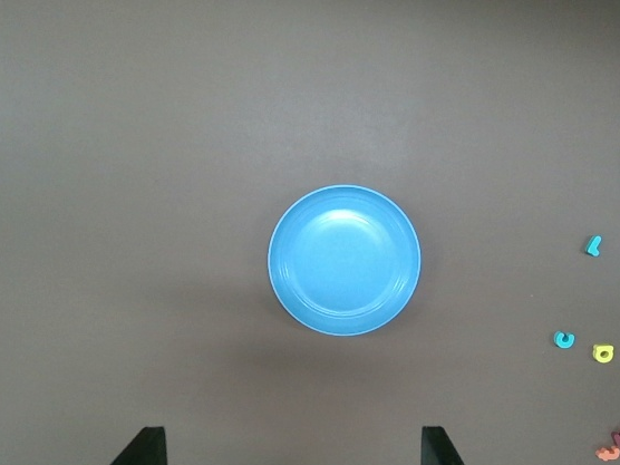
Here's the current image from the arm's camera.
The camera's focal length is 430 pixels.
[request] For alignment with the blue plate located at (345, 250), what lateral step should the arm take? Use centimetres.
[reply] 4.0 right
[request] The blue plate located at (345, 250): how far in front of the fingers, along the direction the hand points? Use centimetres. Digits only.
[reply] 41.8
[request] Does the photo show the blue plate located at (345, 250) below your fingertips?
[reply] no
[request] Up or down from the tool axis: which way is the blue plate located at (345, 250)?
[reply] up
